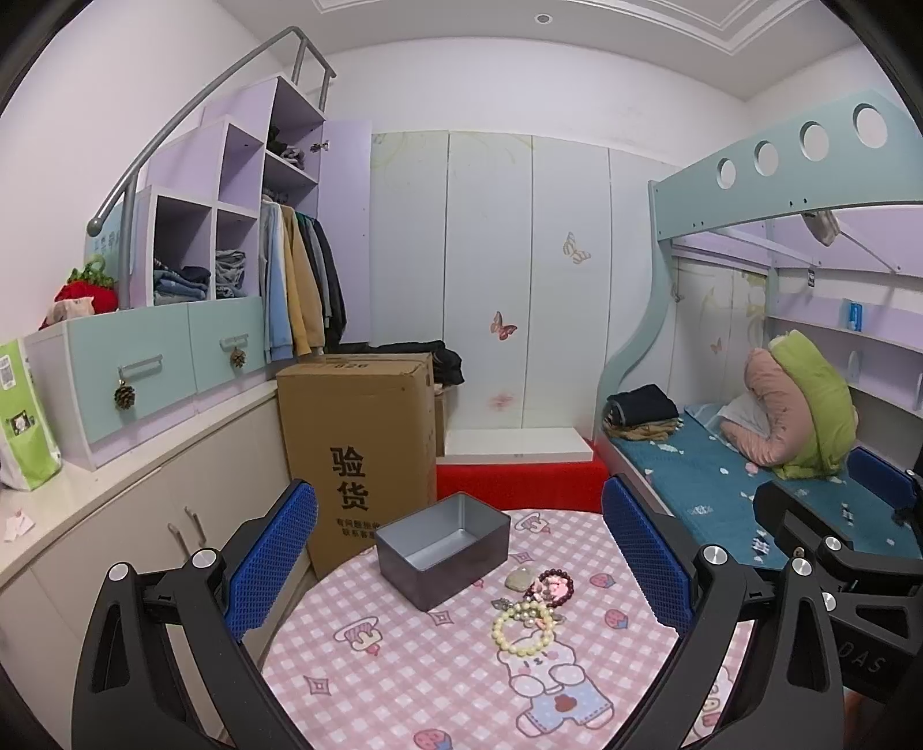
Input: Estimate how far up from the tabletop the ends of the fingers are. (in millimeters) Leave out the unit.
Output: 266
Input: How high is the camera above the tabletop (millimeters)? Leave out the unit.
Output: 332
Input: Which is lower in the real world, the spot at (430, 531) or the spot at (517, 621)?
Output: spot at (517, 621)
